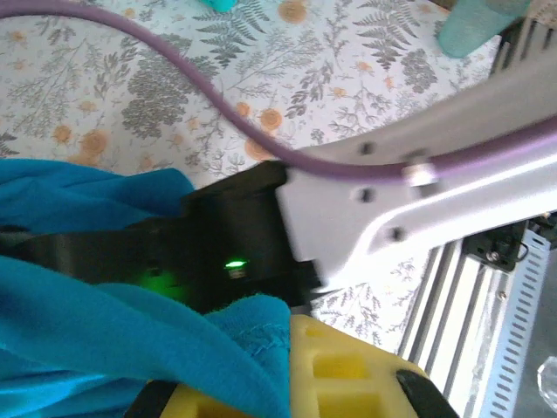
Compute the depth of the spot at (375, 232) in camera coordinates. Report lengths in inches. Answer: ~5.1 in
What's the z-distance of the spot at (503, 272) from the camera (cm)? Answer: ~43.7 cm
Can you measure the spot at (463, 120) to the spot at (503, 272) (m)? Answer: ~0.415 m
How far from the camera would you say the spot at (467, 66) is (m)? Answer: ~0.504 m
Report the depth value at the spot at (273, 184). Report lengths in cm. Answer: ~15.2 cm
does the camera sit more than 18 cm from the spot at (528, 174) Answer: no
